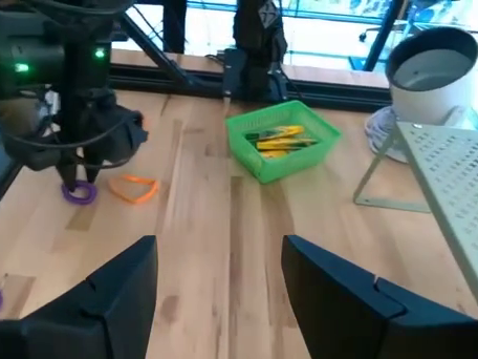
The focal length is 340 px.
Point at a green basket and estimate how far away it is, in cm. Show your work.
Position in the image: (288, 113)
Opposite edges: (234, 155), (327, 124)
Span in the image = sqrt((327 - 234)^2 + (155 - 124)^2) = 98 px
Actual span: about 15.8 cm
Depth = focal length * actual span / span in the image = 340 * 15.8 / 98 = 54.8 cm
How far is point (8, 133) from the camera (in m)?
0.374
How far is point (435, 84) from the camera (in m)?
0.503
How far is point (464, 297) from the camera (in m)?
0.400
